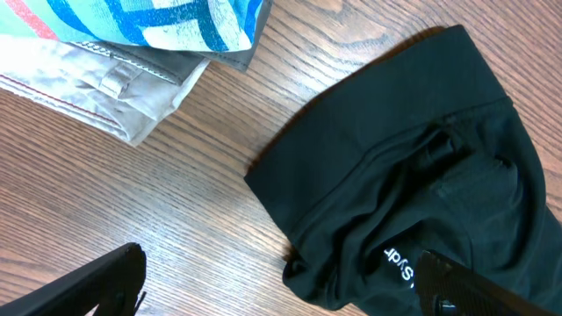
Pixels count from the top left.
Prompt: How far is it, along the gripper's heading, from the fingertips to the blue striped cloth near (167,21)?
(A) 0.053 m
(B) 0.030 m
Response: A

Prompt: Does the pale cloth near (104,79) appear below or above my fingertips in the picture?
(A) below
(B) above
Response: B

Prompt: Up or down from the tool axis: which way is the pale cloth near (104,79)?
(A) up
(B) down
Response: A

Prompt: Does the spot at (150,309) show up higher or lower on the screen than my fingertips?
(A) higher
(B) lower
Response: B

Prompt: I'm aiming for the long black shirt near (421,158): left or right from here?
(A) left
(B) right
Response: B

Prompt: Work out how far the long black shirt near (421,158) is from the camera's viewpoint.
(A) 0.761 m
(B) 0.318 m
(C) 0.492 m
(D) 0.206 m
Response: D

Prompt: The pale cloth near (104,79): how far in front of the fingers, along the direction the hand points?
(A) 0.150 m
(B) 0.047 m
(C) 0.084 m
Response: C

